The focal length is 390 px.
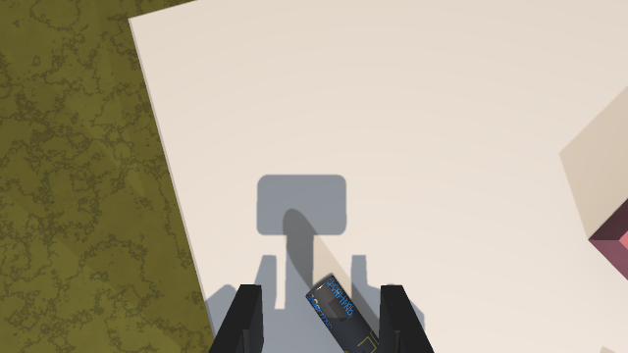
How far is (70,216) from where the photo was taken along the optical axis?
108.8 centimetres

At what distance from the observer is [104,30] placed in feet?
3.845

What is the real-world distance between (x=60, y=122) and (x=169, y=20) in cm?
110.5

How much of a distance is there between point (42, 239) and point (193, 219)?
110.9cm

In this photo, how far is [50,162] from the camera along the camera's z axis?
1109 millimetres

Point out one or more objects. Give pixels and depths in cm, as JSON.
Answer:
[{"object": "battery", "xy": [342, 318], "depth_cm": 19.3}]

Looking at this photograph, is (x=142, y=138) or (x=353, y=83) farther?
(x=142, y=138)

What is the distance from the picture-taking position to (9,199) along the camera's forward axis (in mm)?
1091

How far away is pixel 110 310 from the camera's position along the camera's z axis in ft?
3.459

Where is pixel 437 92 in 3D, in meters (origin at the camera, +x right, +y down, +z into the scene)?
(0.073, -0.050, 0.231)

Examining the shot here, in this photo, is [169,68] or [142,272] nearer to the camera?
[169,68]

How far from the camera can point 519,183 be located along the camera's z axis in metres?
0.224

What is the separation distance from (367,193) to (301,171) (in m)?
0.039

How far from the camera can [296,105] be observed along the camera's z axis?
228mm

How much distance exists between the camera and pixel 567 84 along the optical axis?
23.4cm

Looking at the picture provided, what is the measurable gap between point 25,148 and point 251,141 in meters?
1.190

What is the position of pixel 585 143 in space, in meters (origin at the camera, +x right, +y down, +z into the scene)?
(0.159, -0.019, 0.229)
